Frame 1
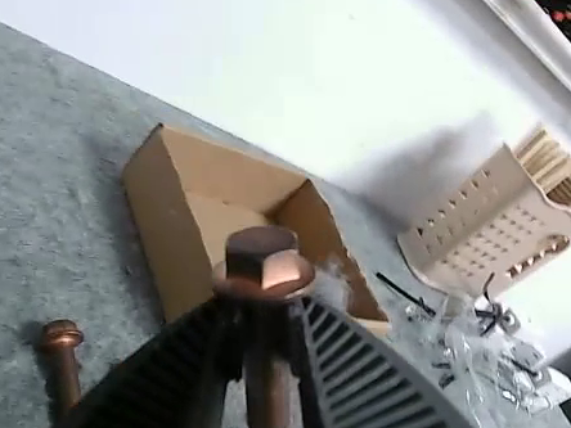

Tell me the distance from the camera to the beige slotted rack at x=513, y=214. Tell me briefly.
59.5 cm from the camera.
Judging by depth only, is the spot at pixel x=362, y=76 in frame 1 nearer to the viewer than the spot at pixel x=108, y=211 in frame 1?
No.
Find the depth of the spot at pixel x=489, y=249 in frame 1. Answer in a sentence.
I'd estimate 63.1 cm.
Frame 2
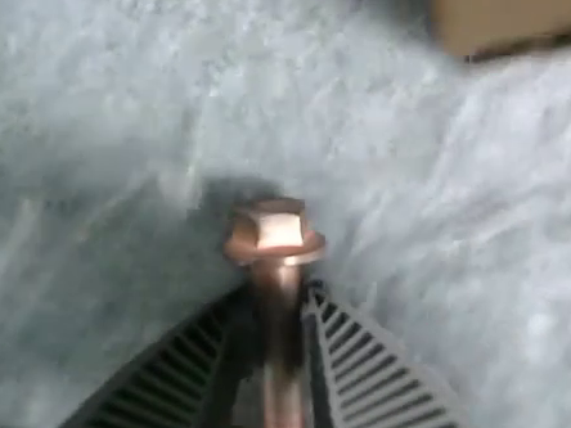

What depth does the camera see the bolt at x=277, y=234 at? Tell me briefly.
Roughly 10.4 cm.
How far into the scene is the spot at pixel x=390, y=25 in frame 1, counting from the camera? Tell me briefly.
Roughly 53.2 cm.
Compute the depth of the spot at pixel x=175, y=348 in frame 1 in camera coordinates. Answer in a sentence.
I'd say 10.6 cm.
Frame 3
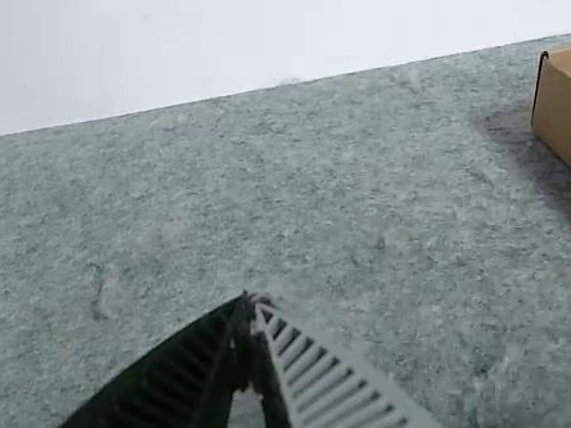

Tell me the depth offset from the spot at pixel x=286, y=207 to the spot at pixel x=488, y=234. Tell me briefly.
-4.4 cm.
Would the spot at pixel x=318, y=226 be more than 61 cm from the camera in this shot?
No.
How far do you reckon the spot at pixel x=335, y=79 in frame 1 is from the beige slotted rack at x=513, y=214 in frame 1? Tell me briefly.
Best guess: 23.0 cm.
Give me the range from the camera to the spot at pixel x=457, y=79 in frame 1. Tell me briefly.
60.2 cm or so.
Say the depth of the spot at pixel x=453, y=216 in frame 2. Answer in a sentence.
The depth is 11.1 cm.
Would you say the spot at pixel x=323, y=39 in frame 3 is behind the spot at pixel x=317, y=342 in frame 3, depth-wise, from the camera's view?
Yes.
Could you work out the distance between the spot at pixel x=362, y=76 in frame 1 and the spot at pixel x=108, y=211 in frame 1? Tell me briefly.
30.2 cm
